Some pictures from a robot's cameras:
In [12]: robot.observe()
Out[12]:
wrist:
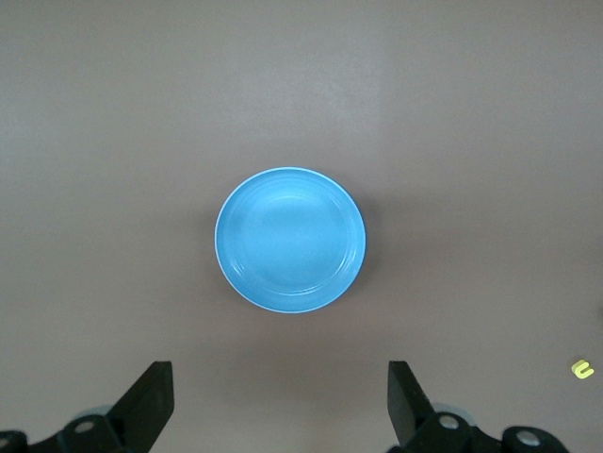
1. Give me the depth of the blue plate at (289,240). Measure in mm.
approx. 501 mm
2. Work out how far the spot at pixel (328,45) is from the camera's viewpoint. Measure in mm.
approx. 451 mm
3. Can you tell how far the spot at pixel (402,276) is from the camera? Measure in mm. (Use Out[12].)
approx. 513 mm
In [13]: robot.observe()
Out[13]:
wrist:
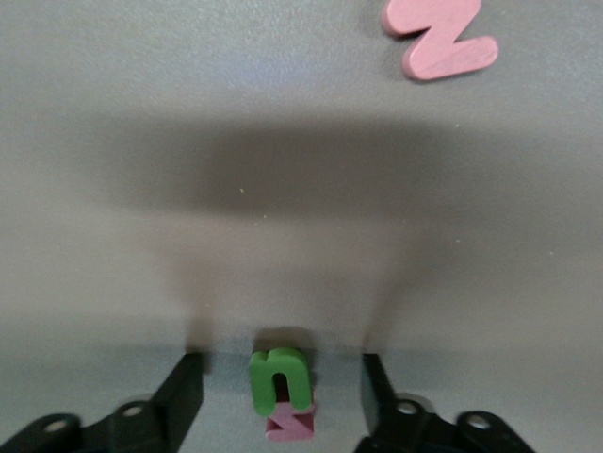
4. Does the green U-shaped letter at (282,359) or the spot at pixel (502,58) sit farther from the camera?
the green U-shaped letter at (282,359)
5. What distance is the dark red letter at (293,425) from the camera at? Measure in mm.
approx. 157 mm
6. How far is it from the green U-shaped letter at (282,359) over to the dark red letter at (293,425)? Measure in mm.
approx. 36 mm
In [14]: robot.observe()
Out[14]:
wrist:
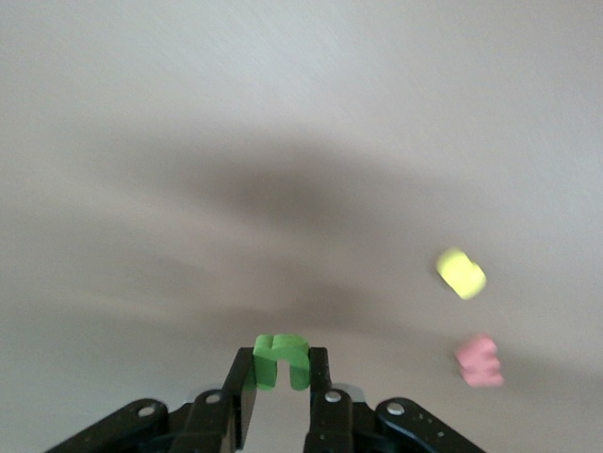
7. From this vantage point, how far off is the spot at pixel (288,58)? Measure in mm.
approx. 178 mm
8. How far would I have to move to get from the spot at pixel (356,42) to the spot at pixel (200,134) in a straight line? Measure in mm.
approx. 90 mm
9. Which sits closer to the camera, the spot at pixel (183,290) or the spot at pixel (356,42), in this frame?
the spot at pixel (356,42)
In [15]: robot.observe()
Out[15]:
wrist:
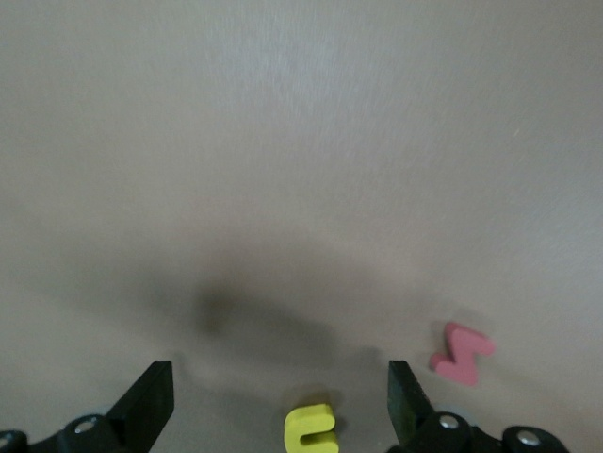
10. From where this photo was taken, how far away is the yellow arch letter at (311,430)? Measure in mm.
approx. 161 mm
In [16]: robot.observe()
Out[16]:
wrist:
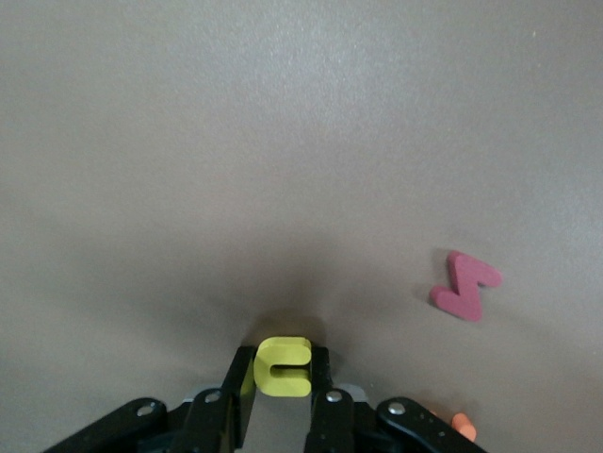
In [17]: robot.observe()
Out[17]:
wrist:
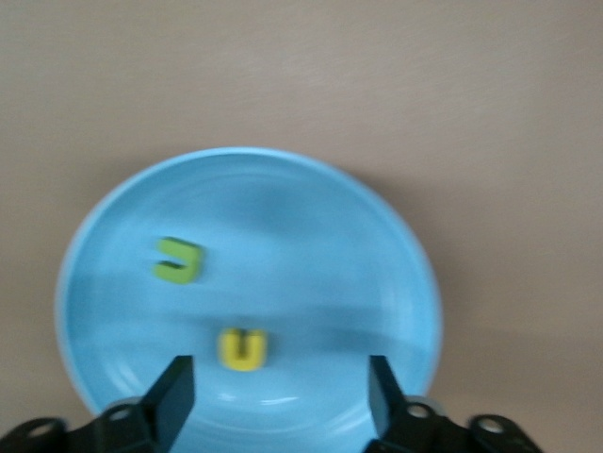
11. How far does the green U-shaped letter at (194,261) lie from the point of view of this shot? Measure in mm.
approx. 201 mm
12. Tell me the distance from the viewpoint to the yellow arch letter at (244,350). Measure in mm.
approx. 215 mm
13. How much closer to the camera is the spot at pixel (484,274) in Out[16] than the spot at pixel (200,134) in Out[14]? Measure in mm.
41 mm
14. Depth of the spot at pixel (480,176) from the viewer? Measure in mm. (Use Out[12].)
approx. 482 mm
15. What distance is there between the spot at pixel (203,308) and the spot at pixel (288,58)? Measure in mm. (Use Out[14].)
approx. 146 mm
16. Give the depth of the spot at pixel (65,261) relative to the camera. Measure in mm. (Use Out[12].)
approx. 518 mm
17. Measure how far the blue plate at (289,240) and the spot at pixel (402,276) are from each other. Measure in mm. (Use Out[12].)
approx. 167 mm
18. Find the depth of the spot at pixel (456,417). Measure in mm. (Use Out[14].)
approx. 256 mm
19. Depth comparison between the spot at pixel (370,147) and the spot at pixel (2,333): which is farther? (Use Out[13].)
the spot at pixel (2,333)
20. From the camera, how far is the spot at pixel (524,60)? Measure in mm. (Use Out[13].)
approx. 111 mm
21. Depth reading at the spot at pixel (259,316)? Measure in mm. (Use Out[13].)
approx. 142 mm
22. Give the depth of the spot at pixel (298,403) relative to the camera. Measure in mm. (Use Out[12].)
approx. 561 mm
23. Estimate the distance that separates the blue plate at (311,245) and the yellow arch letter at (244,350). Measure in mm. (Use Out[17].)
approx. 75 mm
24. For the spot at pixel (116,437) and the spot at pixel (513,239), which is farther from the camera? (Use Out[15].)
the spot at pixel (513,239)
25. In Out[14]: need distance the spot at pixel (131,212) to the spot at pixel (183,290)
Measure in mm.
approx. 52 mm
